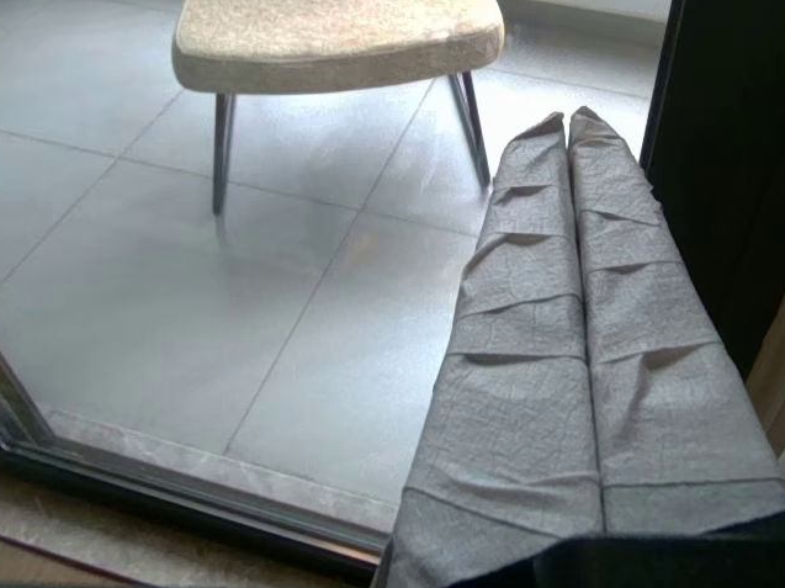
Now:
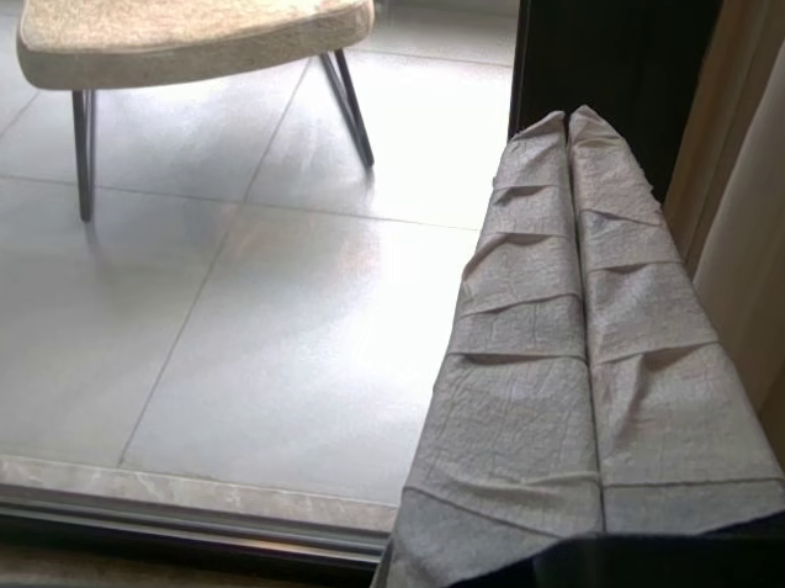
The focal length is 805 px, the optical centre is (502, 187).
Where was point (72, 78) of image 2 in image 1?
[217, 82]
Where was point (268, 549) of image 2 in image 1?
[354, 556]
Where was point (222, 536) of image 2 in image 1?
[312, 537]
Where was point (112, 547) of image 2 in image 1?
[212, 531]
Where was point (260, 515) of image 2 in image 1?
[350, 522]
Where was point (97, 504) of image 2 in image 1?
[203, 488]
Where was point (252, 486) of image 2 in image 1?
[344, 491]
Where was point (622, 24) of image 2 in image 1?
[759, 109]
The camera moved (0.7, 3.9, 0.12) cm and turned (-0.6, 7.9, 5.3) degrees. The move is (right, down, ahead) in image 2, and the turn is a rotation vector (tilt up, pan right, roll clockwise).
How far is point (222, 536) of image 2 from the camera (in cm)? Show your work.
In image 1: (312, 537)
Lens distortion: small
Without the rotation = (312, 537) rotated by (0.6, -7.9, -5.3) degrees = (226, 563)
Parallax in y = 563 - 536 = 27 px
Pixels from centre = 563 - 187 = 376 px
Depth = (focal length * move down - pixels from centre * move ahead) / parallax = (805 * 3.9 - 376 * 0.12) / 27 = (3139.5 - 45.12) / 27 = 3094.38 / 27 = 114.6 cm
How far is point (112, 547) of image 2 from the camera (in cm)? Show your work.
In image 1: (212, 531)
Lens distortion: small
Without the rotation = (212, 531) rotated by (0.6, -7.9, -5.3) degrees = (117, 573)
Parallax in y = 573 - 547 = 26 px
Pixels from centre = 573 - 187 = 386 px
Depth = (focal length * move down - pixels from centre * move ahead) / parallax = (805 * 3.9 - 386 * 0.12) / 26 = (3139.5 - 46.32) / 26 = 3093.18 / 26 = 119.0 cm
